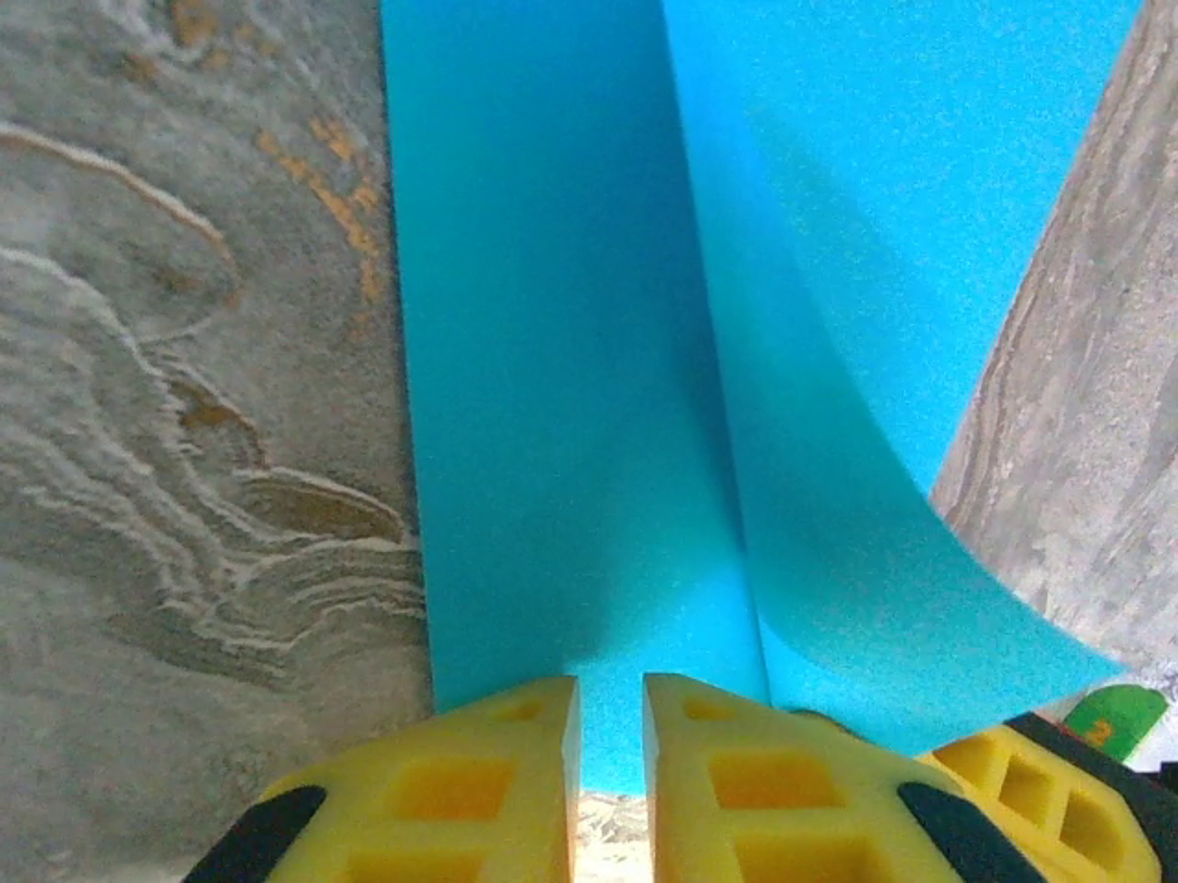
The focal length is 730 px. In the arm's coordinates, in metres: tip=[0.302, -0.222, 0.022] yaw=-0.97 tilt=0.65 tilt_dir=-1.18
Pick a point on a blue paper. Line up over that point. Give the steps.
Blue paper: at (632, 519)
Going straight down, the gripper lands at: (577, 679)
Gap right in the picture ≈ 0.008 m
Gap up in the picture ≈ 0.025 m
Picture right, in the arm's axes = (cos(yaw), sin(yaw)) = (cos(-0.97), sin(-0.97)) = (0.565, -0.825)
Picture up, in the arm's axes = (-sin(yaw), cos(yaw)) = (0.825, 0.565)
Move = gap right × picture right + gap up × picture up = 0.008 × (0.565, -0.825) + 0.025 × (0.825, 0.565) = (0.025, 0.008) m
Target = tip + move = (0.302, -0.222) + (0.025, 0.008) = (0.327, -0.214) m
Length of the move = √(0.025² + 0.008²) = 0.026 m
Lined up before the move (within 0.02 m)? 0.026 ≥ 0.02, so no
